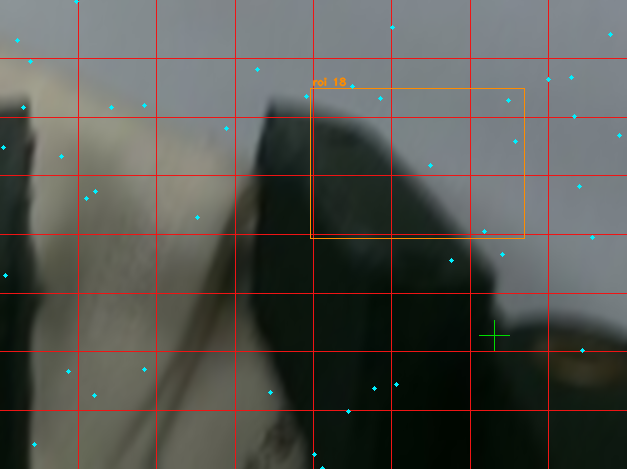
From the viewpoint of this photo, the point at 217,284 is 10 cm away.
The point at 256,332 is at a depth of 9 cm.
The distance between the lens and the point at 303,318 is 8 cm.
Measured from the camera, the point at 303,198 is 8 cm away.
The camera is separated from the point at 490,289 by 7 cm.
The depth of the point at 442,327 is 7 cm.
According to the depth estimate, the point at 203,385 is 9 cm from the camera.
